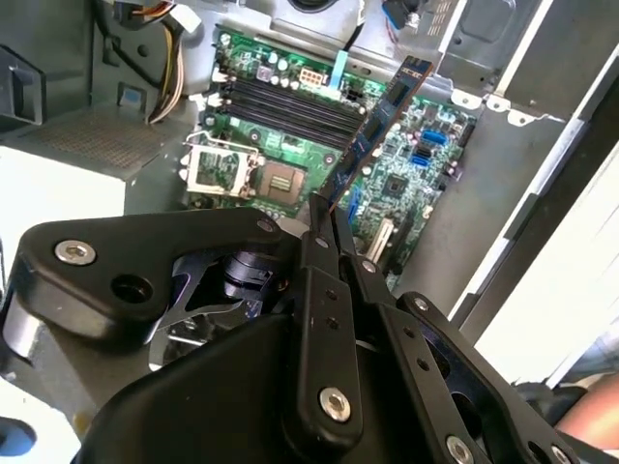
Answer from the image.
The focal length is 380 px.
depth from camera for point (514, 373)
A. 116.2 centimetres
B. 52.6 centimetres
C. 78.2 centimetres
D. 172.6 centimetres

B

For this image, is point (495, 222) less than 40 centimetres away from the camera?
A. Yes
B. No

A

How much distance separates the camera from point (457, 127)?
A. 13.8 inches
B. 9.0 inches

A

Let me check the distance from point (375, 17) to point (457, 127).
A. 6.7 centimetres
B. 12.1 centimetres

B

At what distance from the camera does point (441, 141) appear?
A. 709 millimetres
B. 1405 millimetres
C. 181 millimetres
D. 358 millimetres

D

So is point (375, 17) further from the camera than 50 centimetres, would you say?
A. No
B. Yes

A

